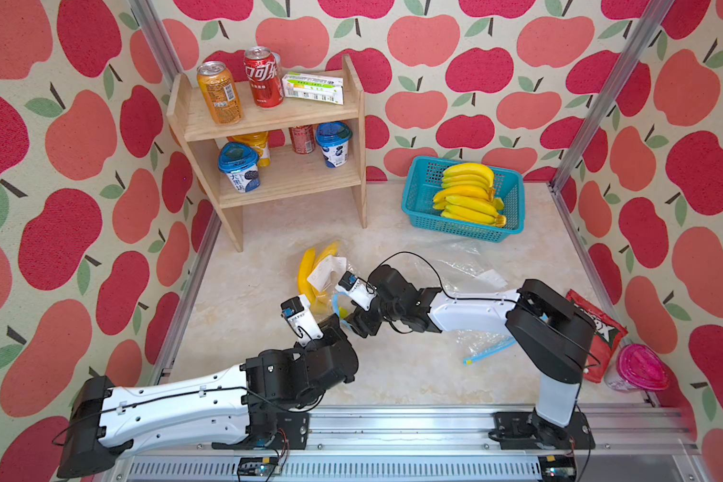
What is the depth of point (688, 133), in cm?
75.1
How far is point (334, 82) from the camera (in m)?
0.78
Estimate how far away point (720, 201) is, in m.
0.68
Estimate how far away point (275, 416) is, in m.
0.68
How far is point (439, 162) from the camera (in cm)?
116.0
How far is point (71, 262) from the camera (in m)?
0.64
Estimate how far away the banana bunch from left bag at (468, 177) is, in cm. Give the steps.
Edge pixels: (441, 177), (494, 177)
Physical span ≈ 15.9 cm
Apparent span = 494 − 441 = 53 px
Focal length ≈ 350 px
Distance = focal length × physical span ÷ apparent span = 350 × 15.9 ÷ 53 = 105.0 cm
